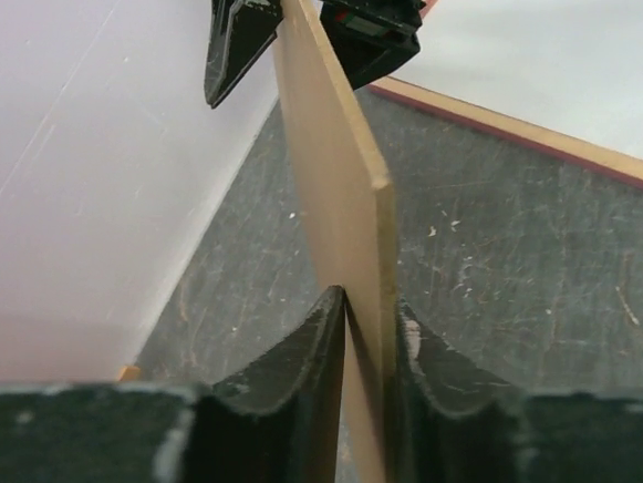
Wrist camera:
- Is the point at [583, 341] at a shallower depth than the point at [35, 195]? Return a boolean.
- True
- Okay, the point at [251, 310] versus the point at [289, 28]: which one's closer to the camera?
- The point at [289, 28].
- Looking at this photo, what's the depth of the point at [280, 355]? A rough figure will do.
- 93 mm.
